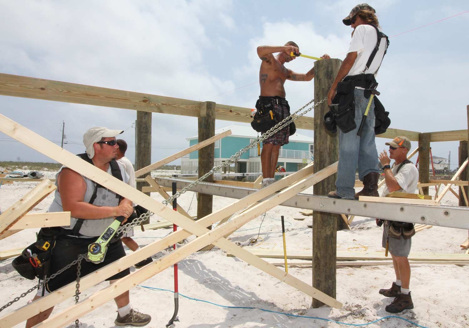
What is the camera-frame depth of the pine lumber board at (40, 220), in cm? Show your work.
Opposite edges: (9, 228), (70, 224)
True span across the line of sight ≈ 37.0 cm
Span in pixels = sqrt((70 - 9)^2 + (228 - 224)^2) = 61 px
Focal length ≈ 290 px
Depth = focal length * true span / span in pixels = 290 * 37.0 / 61 = 175.9 cm
